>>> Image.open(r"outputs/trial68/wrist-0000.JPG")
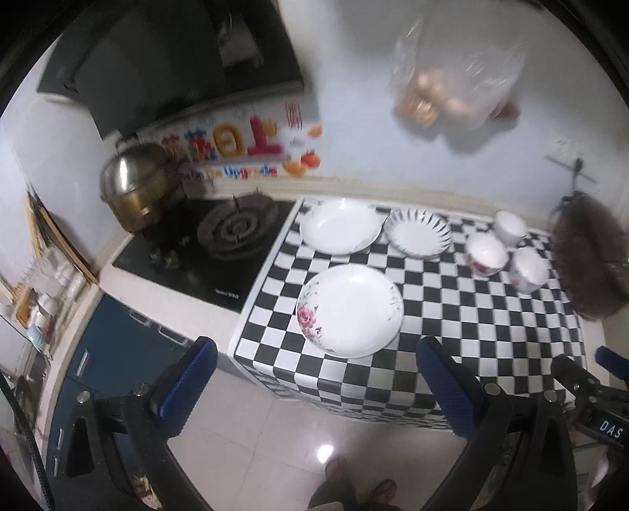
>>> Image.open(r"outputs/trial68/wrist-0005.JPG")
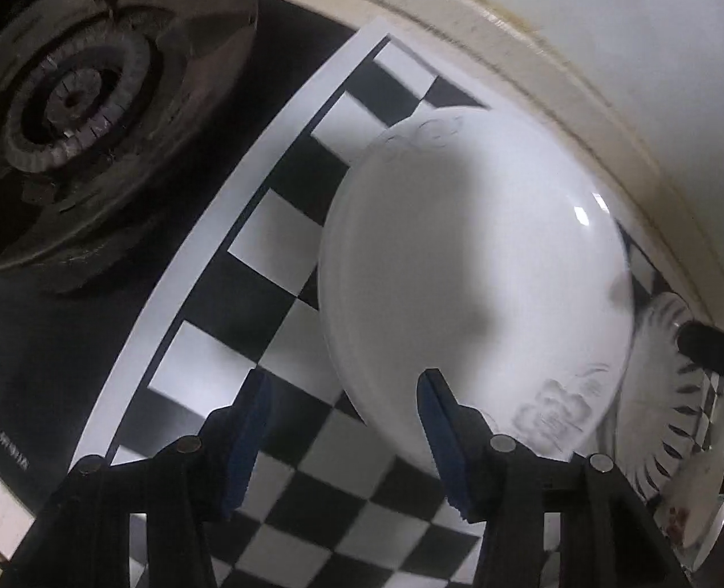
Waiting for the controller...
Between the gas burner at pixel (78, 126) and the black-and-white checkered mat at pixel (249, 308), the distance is 0.171 m.
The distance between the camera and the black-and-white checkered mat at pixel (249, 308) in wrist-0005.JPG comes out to 0.179 m.
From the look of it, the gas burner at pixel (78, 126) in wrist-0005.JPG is 0.150 m from the camera.
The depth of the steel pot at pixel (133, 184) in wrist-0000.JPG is 0.519 m.
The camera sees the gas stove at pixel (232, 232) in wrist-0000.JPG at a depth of 0.641 m.
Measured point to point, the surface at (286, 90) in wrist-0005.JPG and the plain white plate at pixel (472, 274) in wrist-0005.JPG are 0.172 m apart.
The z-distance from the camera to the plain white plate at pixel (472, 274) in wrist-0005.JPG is 0.208 m.
